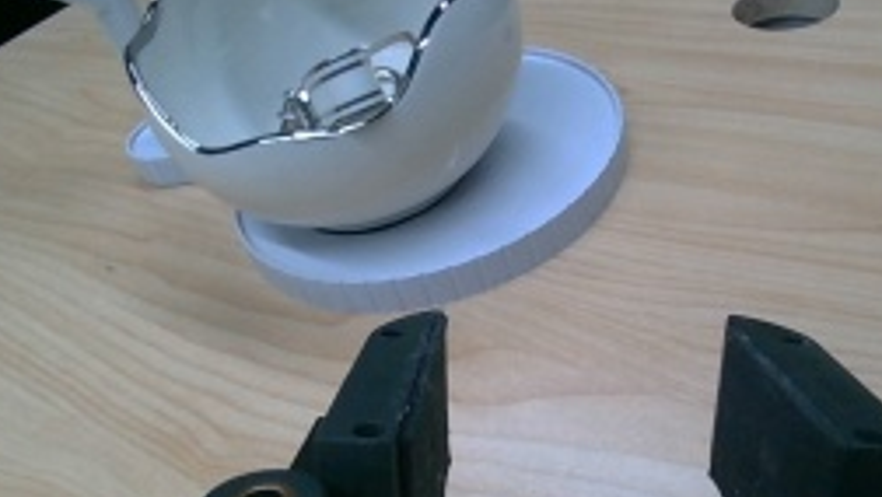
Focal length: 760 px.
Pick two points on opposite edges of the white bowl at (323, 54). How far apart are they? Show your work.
Actual size ≈ 12.7 cm
Edges: (131, 80), (512, 80)
Size in pixels = 512 - 131 = 381 px
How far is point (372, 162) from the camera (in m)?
0.241
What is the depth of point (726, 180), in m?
0.289
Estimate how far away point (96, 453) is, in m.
0.259
